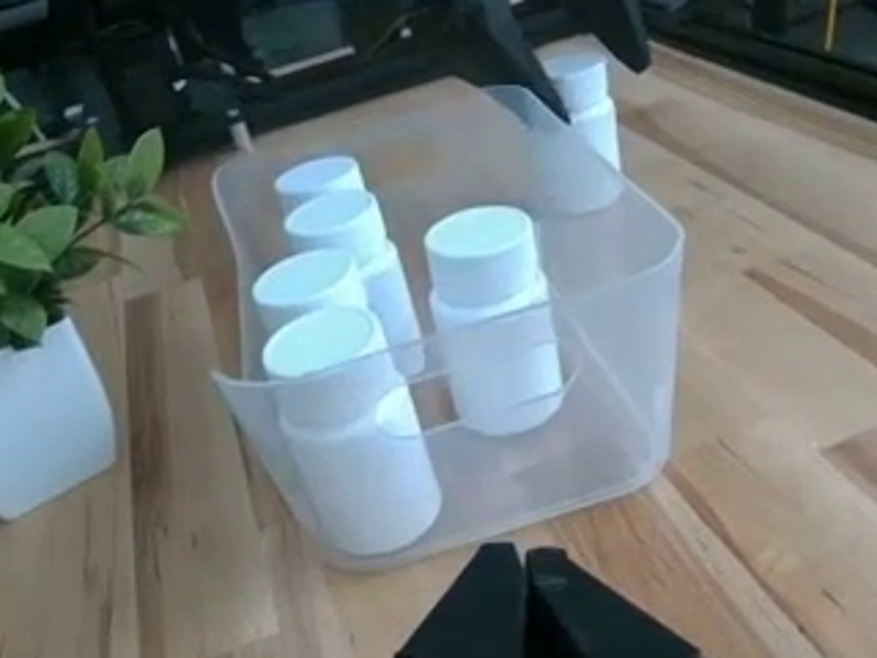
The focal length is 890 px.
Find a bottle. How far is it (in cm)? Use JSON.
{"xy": [491, 286], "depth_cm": 28.5}
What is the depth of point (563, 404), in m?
0.261
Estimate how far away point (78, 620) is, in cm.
29.6
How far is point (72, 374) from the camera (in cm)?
32.7
